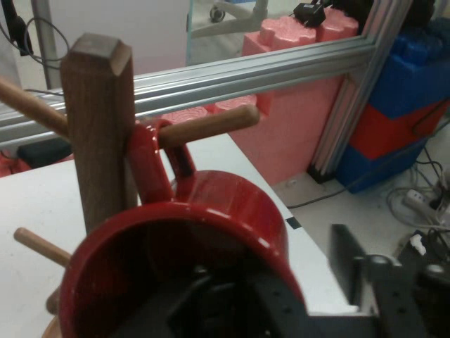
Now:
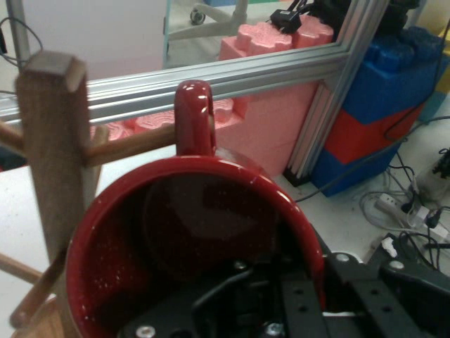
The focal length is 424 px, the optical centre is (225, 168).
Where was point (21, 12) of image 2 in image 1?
[47, 11]
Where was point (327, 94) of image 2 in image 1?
[352, 89]
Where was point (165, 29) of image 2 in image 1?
[188, 27]
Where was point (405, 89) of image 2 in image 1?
[433, 82]
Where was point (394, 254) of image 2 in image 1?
[422, 251]
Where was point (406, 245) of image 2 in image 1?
[435, 242]
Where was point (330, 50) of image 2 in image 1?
[356, 43]
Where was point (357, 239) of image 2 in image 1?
[384, 236]
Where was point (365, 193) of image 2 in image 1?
[392, 189]
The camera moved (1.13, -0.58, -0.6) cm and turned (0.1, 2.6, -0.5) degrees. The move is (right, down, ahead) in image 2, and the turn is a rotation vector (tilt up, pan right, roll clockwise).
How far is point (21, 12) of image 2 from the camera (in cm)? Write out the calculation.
Same point in image 1: (47, 11)
Lens distortion: small
Corrected for the turn = (47, 11) rotated by (-0.1, -2.6, 0.5) degrees = (25, 7)
Parallax in y = 7 - 12 = -5 px, too small to triangulate
Estimated depth ~ 85.7 cm
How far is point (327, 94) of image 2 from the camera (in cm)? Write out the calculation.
Same point in image 1: (352, 89)
Lens distortion: small
Corrected for the turn = (352, 89) rotated by (-0.1, -2.6, 0.5) degrees = (332, 92)
Parallax in x = 332 - 327 = 5 px, too small to triangulate
Estimated depth ~ 123.5 cm
